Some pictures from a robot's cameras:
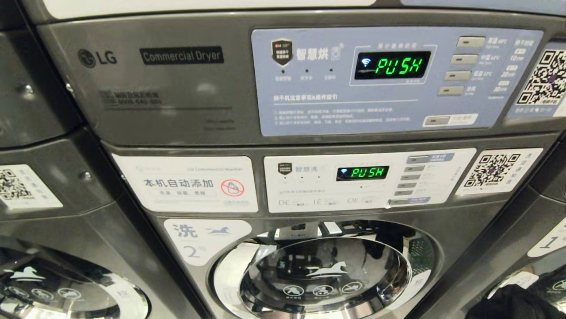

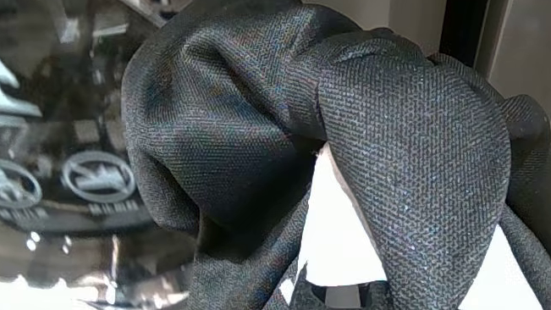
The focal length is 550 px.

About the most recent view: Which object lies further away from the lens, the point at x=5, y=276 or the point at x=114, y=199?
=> the point at x=5, y=276
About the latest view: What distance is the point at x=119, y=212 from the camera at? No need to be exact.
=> approximately 51 cm
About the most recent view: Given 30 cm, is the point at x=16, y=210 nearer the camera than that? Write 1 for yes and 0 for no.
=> 0
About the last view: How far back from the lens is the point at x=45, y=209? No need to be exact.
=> approximately 51 cm
